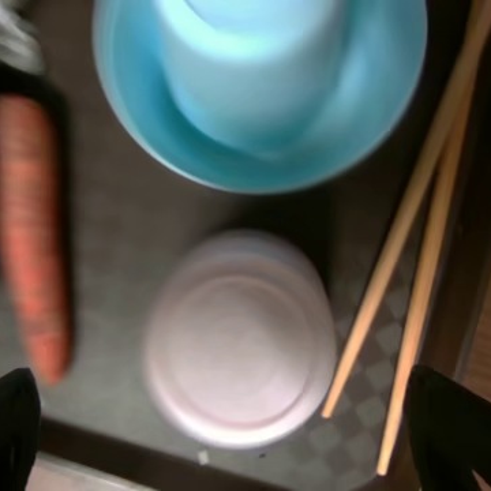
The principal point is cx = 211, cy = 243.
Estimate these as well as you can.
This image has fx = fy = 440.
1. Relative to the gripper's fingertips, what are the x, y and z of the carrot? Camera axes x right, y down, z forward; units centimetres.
(-8.0, -5.2, 9.8)
